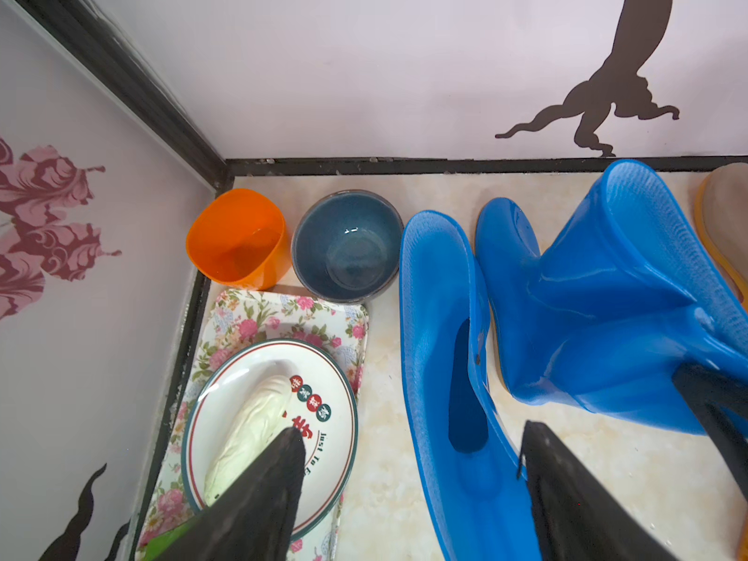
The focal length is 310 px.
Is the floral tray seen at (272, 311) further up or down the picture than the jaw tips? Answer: Up.
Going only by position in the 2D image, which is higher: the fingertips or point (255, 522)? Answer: The fingertips.
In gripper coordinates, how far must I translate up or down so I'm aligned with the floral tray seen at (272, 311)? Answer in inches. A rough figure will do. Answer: Down 6 inches.
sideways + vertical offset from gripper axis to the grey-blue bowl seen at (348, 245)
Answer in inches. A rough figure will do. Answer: Left 3 inches, then down 3 inches.
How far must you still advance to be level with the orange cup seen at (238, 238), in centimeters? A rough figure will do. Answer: 34 centimeters.
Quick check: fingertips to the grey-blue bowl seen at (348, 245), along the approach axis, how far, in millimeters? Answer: 334 millimeters.
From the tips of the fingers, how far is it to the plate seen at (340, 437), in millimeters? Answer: 305 millimeters.
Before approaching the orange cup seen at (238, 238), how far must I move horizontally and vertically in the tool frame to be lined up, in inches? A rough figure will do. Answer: Left 9 inches, then down 3 inches.
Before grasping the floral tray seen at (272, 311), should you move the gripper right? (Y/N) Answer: N.
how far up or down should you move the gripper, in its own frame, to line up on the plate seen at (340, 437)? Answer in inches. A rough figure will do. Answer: Down 9 inches.
